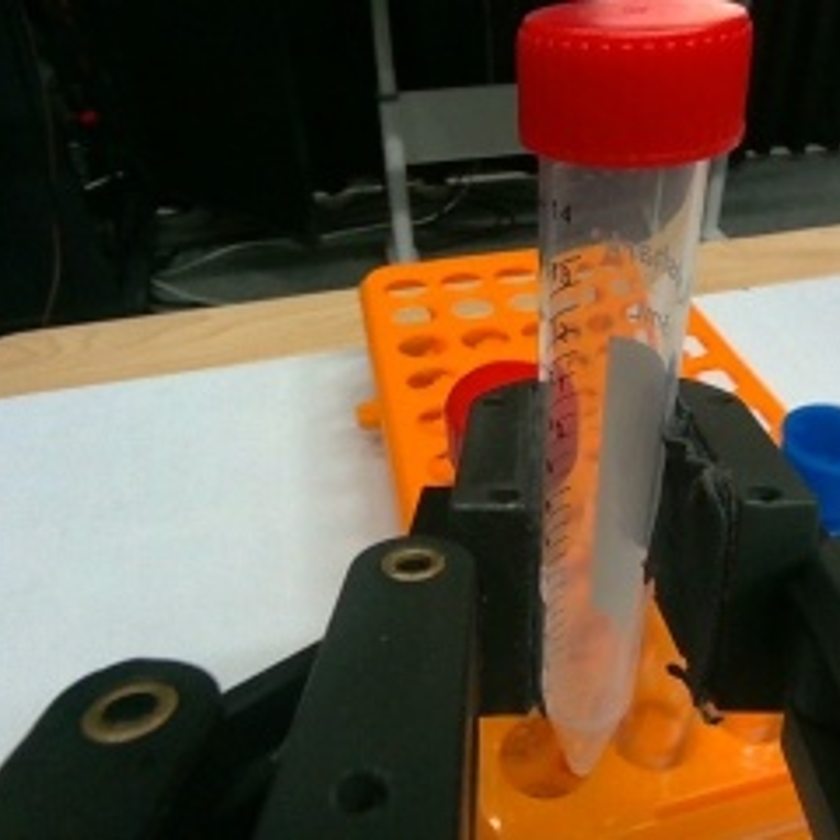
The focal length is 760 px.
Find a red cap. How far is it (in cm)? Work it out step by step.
Location: (635, 64)
Opposite edges: (519, 84), (747, 84)
Size in pixels = 747 − 519 = 228 px
True size ≈ 1.9 cm
Distance = focal length × true size ÷ size in pixels = 760 × 1.9 ÷ 228 = 6.3 cm
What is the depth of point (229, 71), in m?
1.49
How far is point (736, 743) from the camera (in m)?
0.15
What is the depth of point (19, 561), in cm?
25.2
